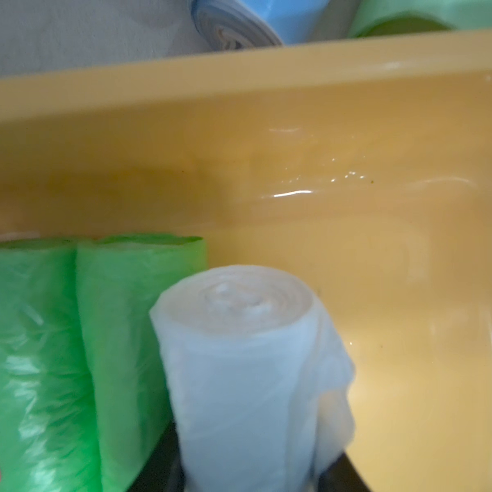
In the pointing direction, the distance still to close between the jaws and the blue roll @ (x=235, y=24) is 45 mm.
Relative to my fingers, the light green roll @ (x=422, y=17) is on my right.
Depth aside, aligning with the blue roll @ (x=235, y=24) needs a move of 4 mm left and 105 mm up.
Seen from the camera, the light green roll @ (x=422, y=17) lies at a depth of 87 mm.
